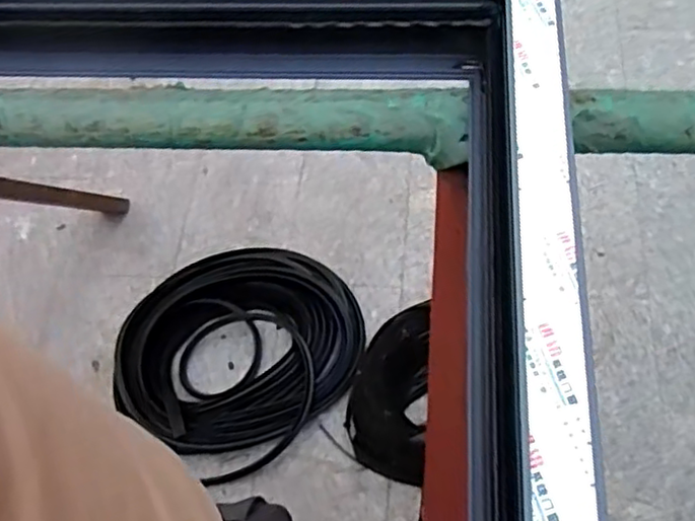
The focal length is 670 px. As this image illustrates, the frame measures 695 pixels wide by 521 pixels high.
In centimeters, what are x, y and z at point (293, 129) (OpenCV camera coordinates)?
(-4.5, -11.0, 56.0)

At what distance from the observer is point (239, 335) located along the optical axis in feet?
5.403

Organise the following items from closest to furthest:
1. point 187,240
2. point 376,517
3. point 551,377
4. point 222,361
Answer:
point 551,377
point 376,517
point 222,361
point 187,240

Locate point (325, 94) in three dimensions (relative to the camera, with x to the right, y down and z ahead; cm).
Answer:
(-1.9, -13.9, 56.0)

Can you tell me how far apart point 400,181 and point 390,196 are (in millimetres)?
53

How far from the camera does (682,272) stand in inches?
64.03

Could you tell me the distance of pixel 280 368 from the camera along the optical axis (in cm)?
154.6

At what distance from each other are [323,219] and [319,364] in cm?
41.9

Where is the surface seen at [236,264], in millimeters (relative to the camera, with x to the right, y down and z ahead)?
(-281, 9, 1710)

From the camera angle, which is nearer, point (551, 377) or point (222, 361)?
point (551, 377)

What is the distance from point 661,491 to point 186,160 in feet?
4.795

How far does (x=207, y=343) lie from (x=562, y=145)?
4.404ft

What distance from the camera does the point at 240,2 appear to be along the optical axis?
530 mm

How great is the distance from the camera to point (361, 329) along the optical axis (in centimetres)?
162.0

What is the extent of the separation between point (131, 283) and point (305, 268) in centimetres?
47.2

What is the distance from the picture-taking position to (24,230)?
1.883m

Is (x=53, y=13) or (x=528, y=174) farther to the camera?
(x=53, y=13)

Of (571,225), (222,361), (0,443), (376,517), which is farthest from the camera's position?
(222,361)

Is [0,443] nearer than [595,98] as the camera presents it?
Yes

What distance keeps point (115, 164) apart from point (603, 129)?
5.463 ft

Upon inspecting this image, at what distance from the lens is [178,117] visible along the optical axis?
567mm

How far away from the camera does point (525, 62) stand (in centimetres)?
45.4

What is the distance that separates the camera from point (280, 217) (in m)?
1.815
